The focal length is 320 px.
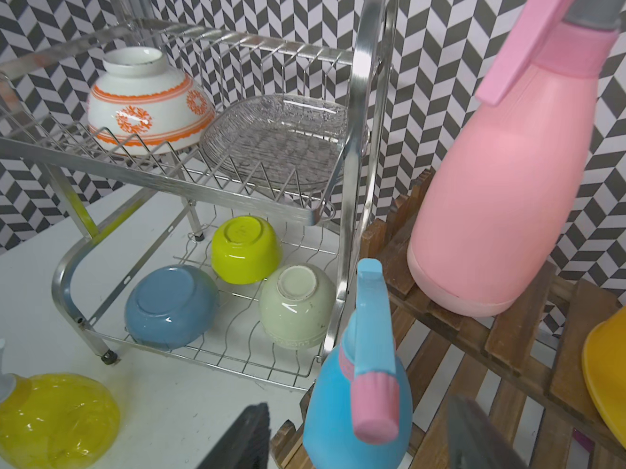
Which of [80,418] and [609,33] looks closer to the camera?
[609,33]

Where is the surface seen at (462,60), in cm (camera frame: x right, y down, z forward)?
(17.5, -18.9, 35.7)

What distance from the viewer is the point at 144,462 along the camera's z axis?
15.11 inches

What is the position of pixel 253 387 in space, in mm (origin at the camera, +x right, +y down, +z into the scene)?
(-79, 194, 437)

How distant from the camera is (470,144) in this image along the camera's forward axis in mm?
161

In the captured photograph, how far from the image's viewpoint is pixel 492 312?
8.28 inches

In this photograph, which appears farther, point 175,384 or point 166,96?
point 175,384

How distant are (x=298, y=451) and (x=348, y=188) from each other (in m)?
0.210

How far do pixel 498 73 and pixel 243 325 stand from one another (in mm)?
456

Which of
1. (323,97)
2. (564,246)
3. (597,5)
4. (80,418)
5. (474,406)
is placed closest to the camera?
(474,406)

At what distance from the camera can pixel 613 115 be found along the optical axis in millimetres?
308

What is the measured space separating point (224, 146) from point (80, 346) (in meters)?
0.374

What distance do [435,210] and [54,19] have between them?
2.278 feet

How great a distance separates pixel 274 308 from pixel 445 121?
321mm

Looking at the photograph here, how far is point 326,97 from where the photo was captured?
500 mm

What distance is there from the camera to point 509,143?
0.147m

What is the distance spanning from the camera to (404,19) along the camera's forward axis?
364 millimetres

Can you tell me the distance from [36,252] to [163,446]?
1.386 ft

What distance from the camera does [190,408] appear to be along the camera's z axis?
16.51 inches

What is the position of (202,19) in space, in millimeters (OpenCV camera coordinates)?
(-185, -338, 532)

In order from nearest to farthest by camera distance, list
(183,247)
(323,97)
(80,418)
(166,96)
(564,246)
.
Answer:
(166,96) < (80,418) < (564,246) < (323,97) < (183,247)

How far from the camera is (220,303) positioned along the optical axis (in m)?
0.514
